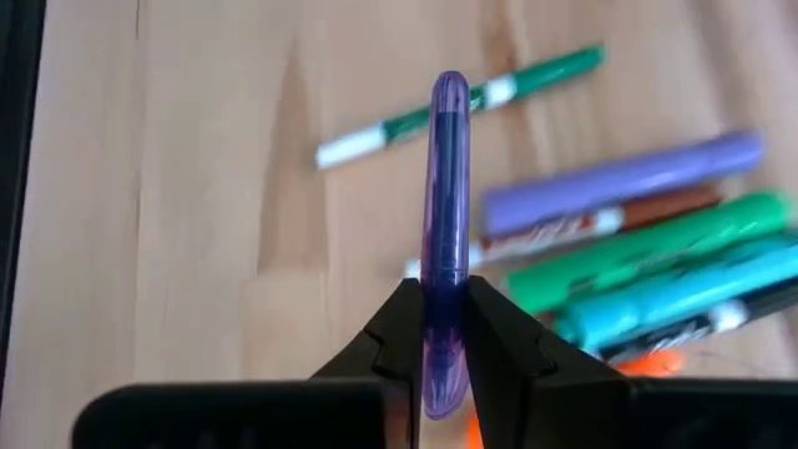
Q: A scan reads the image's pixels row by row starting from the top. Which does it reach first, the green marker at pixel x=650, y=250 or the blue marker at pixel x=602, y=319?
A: The green marker
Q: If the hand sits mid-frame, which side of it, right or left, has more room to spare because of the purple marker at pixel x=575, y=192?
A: Left
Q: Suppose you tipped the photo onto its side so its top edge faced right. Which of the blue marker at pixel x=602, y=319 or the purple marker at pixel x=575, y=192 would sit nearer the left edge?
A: The blue marker
